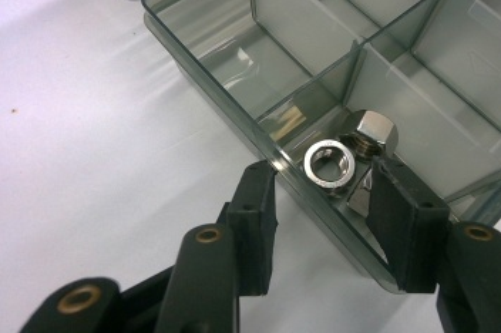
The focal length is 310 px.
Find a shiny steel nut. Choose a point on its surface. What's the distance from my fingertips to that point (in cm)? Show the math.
Where the fingertips would meet: pixel (327, 180), depth ≈ 11.2 cm
Shiny steel nut: pixel (369, 130), depth ≈ 10.5 cm
Ahead = object depth - fingertip depth = 10.5 - 11.2 = -0.7 cm
Right of the fingertips ≈ 1.4 cm
Down from the fingertips ≈ -1.7 cm
Straight-line distance = √(ahead² + right² + down²) = √((-0.7)² + 1.4² + (-1.7)²) = 2.3 cm
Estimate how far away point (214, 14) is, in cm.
15.4
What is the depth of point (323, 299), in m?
0.117
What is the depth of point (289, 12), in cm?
12.6
